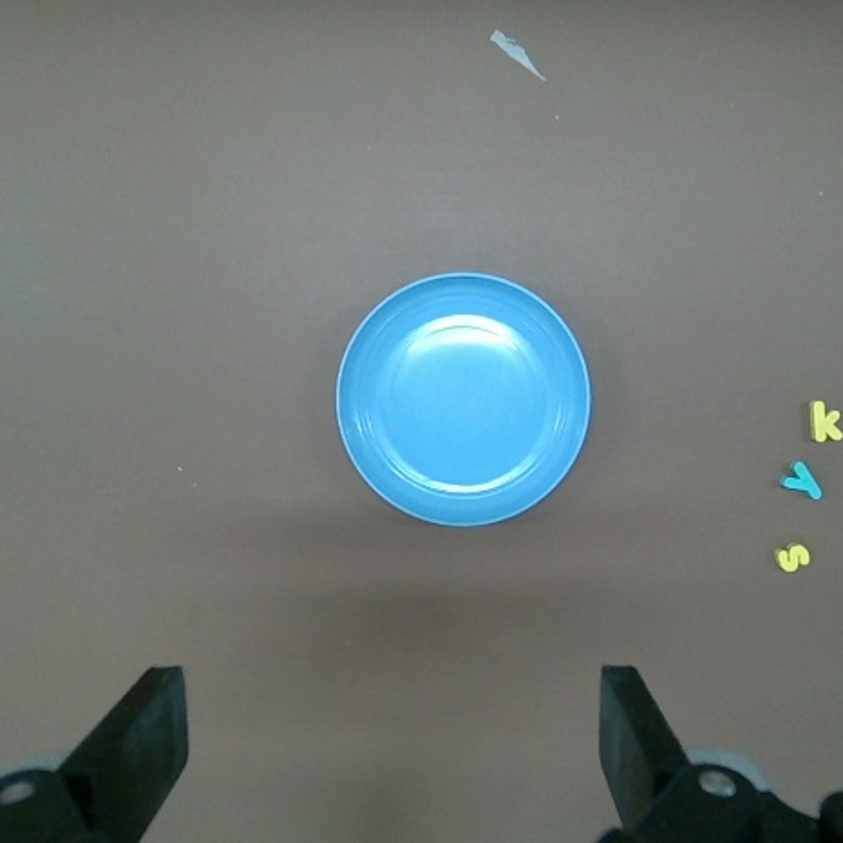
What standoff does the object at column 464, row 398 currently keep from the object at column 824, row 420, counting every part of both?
approximately 184 mm
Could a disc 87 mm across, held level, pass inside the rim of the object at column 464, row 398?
yes
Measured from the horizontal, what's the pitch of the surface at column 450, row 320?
approximately 8 deg
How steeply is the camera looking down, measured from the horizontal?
approximately 84 deg
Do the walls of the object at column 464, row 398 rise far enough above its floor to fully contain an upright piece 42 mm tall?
no
